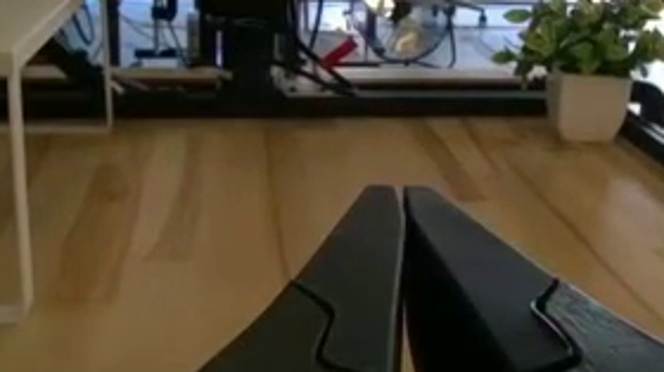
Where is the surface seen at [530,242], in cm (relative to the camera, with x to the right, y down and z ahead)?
(13.8, 3.8, 54.4)

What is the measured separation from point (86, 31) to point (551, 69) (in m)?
0.443

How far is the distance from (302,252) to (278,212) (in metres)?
0.061

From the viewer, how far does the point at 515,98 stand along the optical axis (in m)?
0.799

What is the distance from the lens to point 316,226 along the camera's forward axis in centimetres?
55.6

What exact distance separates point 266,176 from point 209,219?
8.6cm

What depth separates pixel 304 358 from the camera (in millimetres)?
63

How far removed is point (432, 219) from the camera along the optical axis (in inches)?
3.68

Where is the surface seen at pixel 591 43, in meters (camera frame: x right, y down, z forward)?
(0.233, -0.128, 0.677)

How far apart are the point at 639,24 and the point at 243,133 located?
37.6cm

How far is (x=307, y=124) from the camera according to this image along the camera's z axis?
75.7cm

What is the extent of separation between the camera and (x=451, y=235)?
89mm

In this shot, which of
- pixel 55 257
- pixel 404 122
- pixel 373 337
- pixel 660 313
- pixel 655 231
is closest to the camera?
pixel 373 337

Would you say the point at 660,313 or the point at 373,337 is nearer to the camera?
the point at 373,337

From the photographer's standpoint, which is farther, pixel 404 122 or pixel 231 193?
pixel 404 122

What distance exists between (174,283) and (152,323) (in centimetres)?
4.4

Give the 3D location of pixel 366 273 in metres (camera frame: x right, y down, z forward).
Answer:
(0.003, 0.009, 0.079)

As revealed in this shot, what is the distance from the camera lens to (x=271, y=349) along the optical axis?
6.5cm

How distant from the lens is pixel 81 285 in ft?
1.549

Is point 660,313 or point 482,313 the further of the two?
point 660,313

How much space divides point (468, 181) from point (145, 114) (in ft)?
1.053

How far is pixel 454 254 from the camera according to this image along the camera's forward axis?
3.31 inches

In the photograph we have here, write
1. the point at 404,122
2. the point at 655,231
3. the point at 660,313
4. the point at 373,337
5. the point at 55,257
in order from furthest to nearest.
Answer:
the point at 404,122, the point at 655,231, the point at 55,257, the point at 660,313, the point at 373,337
